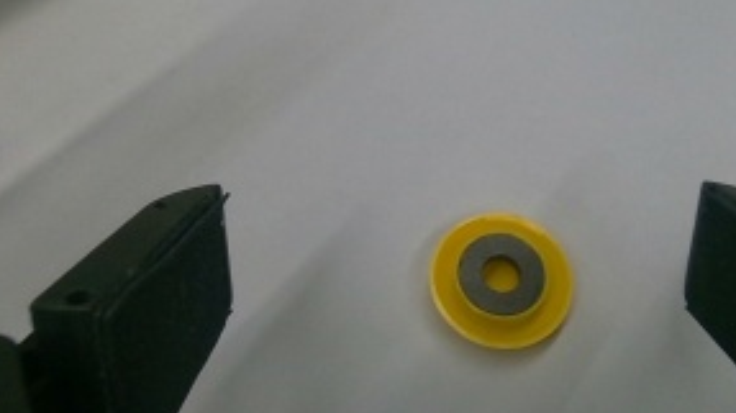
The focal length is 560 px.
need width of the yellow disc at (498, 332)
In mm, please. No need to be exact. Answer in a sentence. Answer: Measured across, the yellow disc at (498, 332) comes to 29 millimetres.
